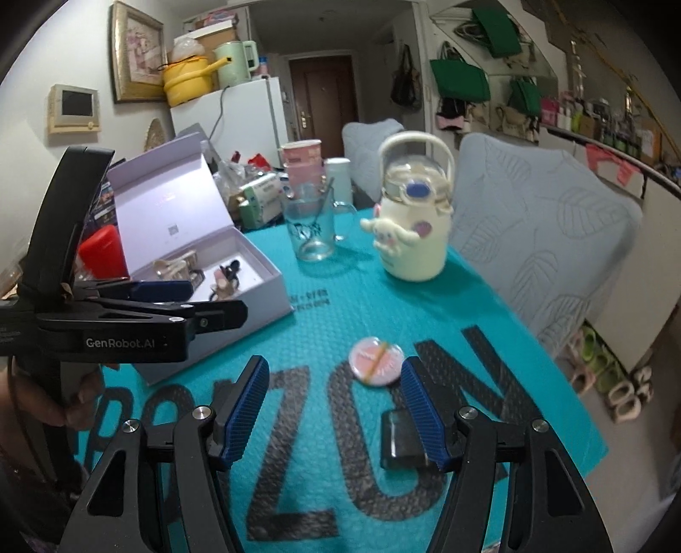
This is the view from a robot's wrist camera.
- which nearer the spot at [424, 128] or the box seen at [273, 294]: the box seen at [273, 294]
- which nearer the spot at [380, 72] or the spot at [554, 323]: the spot at [554, 323]
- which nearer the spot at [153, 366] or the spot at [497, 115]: the spot at [153, 366]
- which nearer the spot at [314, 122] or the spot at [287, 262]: the spot at [287, 262]
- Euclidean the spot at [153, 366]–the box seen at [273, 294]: 17.7 cm
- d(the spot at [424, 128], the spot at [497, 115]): 72.0 cm
